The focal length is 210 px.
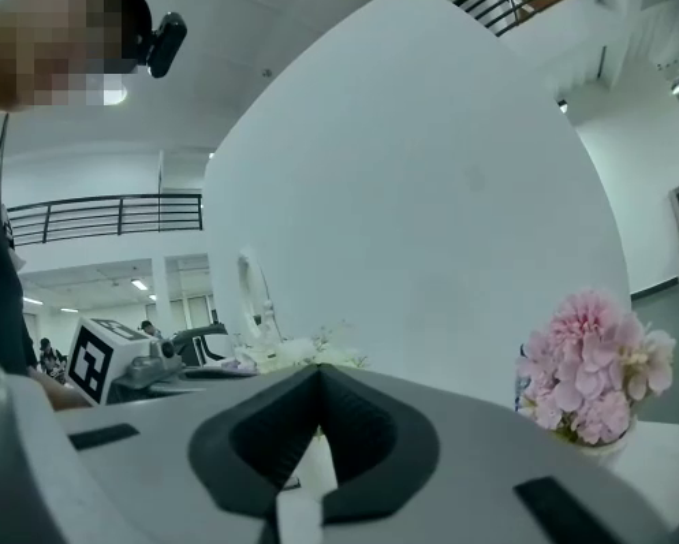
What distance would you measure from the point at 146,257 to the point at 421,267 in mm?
4018

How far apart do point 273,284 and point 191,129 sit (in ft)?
14.996

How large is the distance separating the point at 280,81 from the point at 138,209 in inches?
147.60

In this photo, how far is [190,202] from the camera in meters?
3.347

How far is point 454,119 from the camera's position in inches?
15.54

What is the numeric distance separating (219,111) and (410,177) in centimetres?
524.0

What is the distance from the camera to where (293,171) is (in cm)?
91.0

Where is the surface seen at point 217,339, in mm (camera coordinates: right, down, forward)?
(-1211, 697, 1815)

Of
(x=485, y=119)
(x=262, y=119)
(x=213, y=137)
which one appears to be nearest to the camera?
(x=485, y=119)

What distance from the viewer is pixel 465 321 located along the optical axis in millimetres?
460

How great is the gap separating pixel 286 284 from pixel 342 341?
17.80 inches

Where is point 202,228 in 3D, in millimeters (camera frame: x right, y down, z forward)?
(-2617, -818, 3398)

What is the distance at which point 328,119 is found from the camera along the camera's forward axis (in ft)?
2.290

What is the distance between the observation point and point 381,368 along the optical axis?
0.663 meters

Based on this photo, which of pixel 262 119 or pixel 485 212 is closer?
pixel 485 212

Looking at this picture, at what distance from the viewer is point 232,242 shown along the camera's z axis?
1.688 metres

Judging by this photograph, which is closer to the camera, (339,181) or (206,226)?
(339,181)

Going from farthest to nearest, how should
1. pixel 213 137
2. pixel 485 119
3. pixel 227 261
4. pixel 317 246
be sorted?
pixel 213 137, pixel 227 261, pixel 317 246, pixel 485 119

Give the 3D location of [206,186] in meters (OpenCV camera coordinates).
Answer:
(-2.012, -1.305, 2.614)

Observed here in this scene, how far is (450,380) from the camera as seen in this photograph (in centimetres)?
49.3

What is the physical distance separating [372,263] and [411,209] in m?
0.205

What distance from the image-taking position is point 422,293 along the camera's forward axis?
0.537 m

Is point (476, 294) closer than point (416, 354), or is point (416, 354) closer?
point (476, 294)
